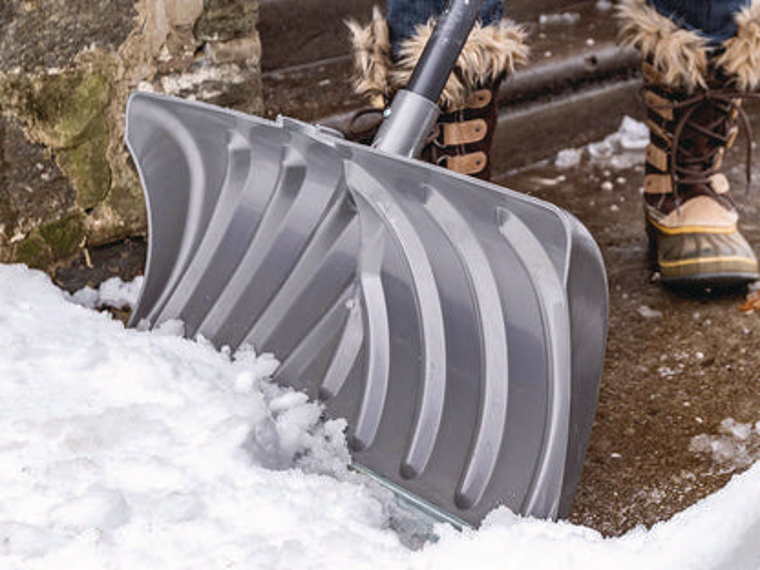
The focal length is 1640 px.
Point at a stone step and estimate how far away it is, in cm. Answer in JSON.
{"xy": [538, 90], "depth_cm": 258.4}
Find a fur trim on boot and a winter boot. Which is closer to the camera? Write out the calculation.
Fur trim on boot: at (464, 77), depth ≈ 196.6 cm
Winter boot: at (698, 141), depth ≈ 216.4 cm
Comparison: 196.6 < 216.4
Closer to the camera: fur trim on boot
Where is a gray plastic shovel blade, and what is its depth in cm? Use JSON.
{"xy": [382, 298], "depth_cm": 167.5}
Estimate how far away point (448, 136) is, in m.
1.988
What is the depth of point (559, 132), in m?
2.610
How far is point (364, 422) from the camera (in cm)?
165.5
